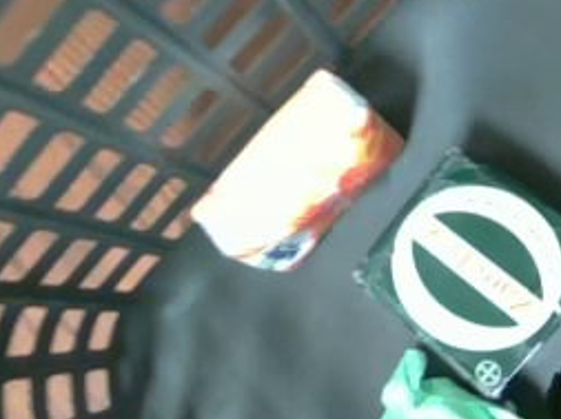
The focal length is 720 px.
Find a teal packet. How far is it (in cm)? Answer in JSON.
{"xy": [480, 267], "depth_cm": 24.8}
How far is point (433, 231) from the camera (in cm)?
25.6
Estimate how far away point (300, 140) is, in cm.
25.6
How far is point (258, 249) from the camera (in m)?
0.261
